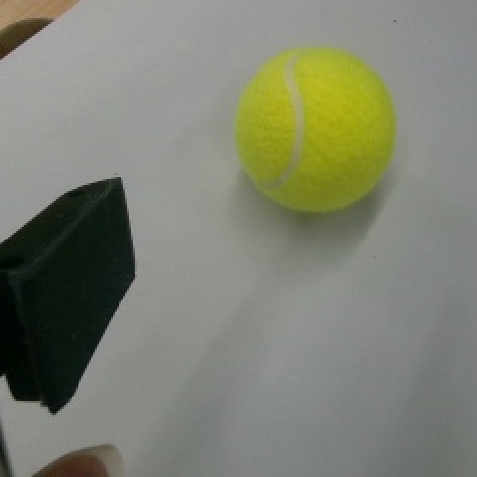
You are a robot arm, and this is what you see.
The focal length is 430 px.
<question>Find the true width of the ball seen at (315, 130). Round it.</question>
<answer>roughly 0.06 m</answer>
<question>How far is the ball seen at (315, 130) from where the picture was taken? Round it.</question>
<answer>Somewhere near 0.15 m.</answer>
